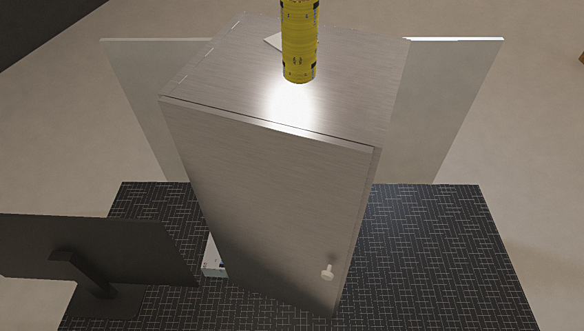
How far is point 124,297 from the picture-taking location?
102.2 centimetres

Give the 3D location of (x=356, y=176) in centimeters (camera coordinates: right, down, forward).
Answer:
(9.1, 1.6, 47.2)

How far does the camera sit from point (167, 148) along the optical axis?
160.6 centimetres

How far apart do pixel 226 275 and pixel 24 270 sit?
0.564m

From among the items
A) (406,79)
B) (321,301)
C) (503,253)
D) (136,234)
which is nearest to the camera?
(136,234)

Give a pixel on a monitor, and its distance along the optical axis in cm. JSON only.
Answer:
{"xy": [94, 259], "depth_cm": 86.2}

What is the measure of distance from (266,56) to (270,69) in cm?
4.2

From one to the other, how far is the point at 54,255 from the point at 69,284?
1.144m

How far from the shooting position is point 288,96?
0.508 metres

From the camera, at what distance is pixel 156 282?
0.961m

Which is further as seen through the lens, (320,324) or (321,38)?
(320,324)

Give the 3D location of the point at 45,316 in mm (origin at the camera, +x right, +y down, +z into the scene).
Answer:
(-1202, 735, 1635)

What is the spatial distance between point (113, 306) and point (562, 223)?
228.7 cm

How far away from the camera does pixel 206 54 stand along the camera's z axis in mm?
585

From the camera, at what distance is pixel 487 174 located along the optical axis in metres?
2.164

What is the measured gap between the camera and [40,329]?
1597mm

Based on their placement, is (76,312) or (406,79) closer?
(76,312)

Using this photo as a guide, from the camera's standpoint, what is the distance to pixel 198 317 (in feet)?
3.251
